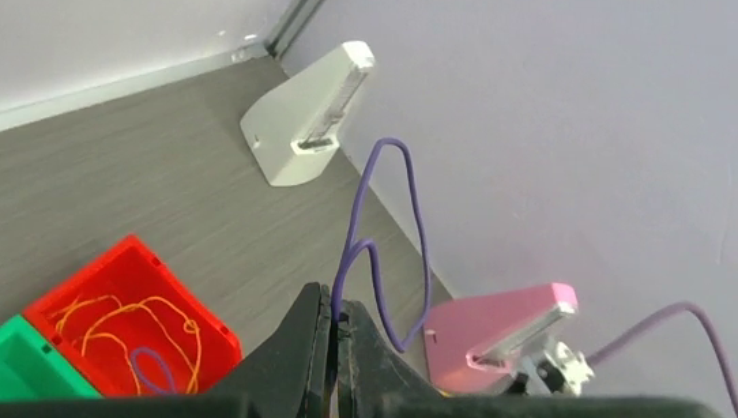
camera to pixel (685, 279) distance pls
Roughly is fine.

715 millimetres.

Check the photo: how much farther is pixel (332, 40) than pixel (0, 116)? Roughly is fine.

285 millimetres.

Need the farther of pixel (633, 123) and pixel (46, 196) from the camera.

Pixel (633, 123).

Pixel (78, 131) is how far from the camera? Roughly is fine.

633 millimetres.

